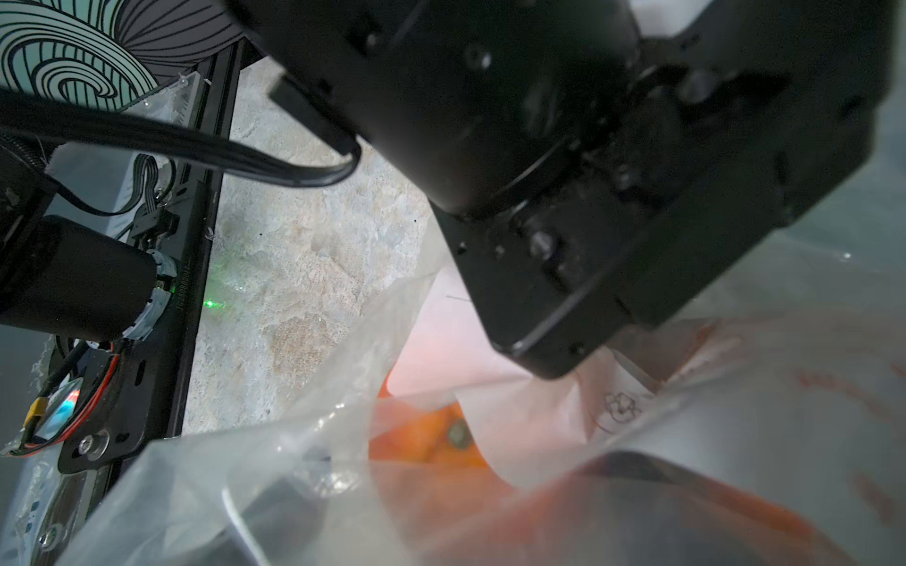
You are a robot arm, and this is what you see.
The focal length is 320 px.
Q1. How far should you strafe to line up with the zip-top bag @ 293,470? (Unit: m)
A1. 0.044 to the left

